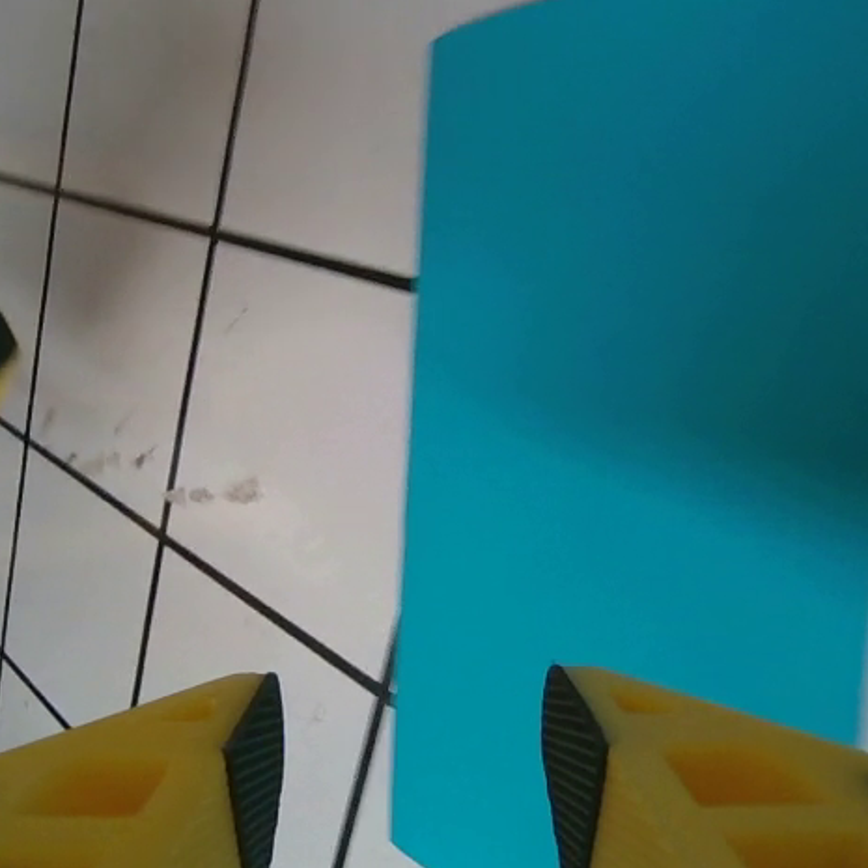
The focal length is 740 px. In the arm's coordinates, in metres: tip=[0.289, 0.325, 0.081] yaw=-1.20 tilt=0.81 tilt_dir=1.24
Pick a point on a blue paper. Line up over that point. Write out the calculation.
Blue paper: at (669, 161)
Spot straight below the gripper: (629, 609)
Offset right in the image ≈ 0.011 m
Offset up in the image ≈ 0.087 m
Image right, in the arm's axes = (cos(yaw), sin(yaw)) = (cos(-1.20), sin(-1.20)) = (0.362, -0.932)
Image up, in the arm's axes = (-sin(yaw), cos(yaw)) = (0.932, 0.362)
Move = offset right · image right + offset up · image up = 0.011 · (0.362, -0.932) + 0.087 · (0.932, 0.362) = (0.085, 0.021) m
New position = tip + move = (0.289, 0.325) + (0.085, 0.021) = (0.374, 0.346) m
Length of the move = √(0.085² + 0.021²) = 0.088 m
Lined up before moving (within 0.02 m)? 0.088 ≥ 0.02, so no
